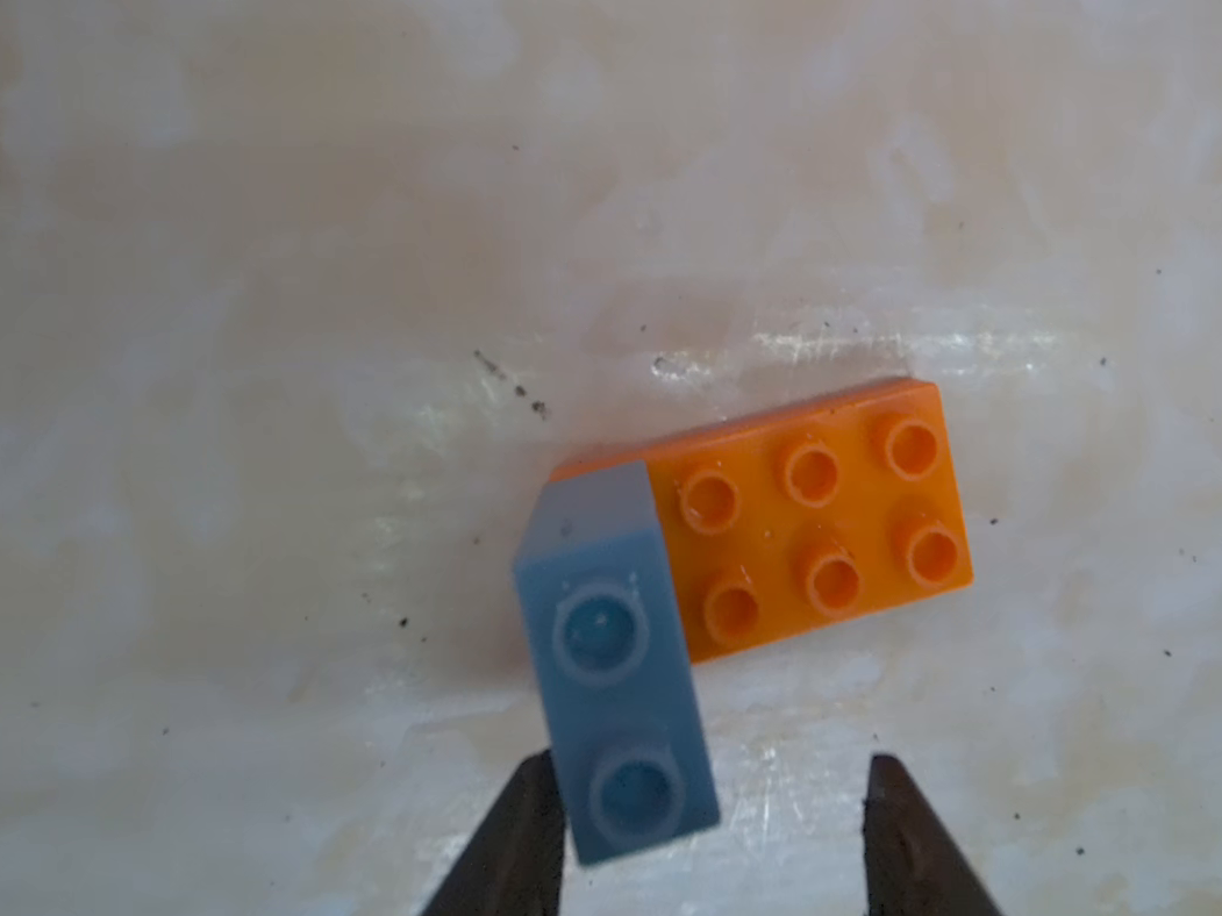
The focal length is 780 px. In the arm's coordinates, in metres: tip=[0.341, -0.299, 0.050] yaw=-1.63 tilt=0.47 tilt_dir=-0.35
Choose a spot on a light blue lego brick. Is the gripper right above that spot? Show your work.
Light blue lego brick: pixel (614, 665)
Where the gripper would land: (713, 787)
Gap right in the image: about -0.012 m
Gap up in the image: about 0.021 m
Image right, in the arm's axes = (cos(yaw), sin(yaw)) = (cos(-1.63), sin(-1.63)) = (-0.059, -0.998)
Image up, in the arm's axes = (-sin(yaw), cos(yaw)) = (0.998, -0.059)
Move = gap right * image right + gap up * image up = -0.012 * (-0.059, -0.998) + 0.021 * (0.998, -0.059) = (0.022, 0.011) m
Goal = tip + move = (0.341, -0.299) + (0.022, 0.011) = (0.363, -0.288) m
Distance to move = sqrt(0.022^2 + 0.011^2) = 0.025 m
Lined up (within 0.02 m)? 0.025 >= 0.02, so no
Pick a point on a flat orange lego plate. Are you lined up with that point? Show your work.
Flat orange lego plate: pixel (820, 523)
Where the gripper would land: (713, 787)
Gap right in the image: about 0.021 m
Gap up in the image: about 0.024 m
Image right, in the arm's axes = (cos(yaw), sin(yaw)) = (cos(-1.63), sin(-1.63)) = (-0.059, -0.998)
Image up, in the arm's axes = (-sin(yaw), cos(yaw)) = (0.998, -0.059)
Move = gap right * image right + gap up * image up = 0.021 * (-0.059, -0.998) + 0.024 * (0.998, -0.059) = (0.023, -0.022) m
Goal = tip + move = (0.341, -0.299) + (0.023, -0.022) = (0.364, -0.321) m
Distance to move = sqrt(0.023^2 + (-0.022)^2) = 0.032 m
Lined up (within 0.02 m)? 0.032 >= 0.02, so no
